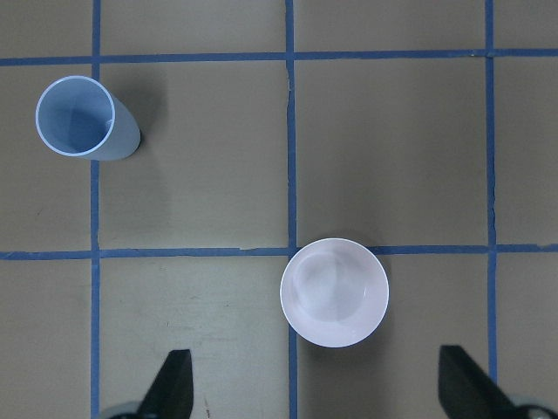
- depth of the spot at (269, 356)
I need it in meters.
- Approx. 0.489m.
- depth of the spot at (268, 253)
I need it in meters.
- Approx. 0.492m.
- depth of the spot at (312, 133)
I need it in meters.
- Approx. 0.493m.
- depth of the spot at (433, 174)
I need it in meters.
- Approx. 0.491m.
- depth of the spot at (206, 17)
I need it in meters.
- Approx. 0.498m.
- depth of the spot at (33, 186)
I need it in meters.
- Approx. 0.498m.
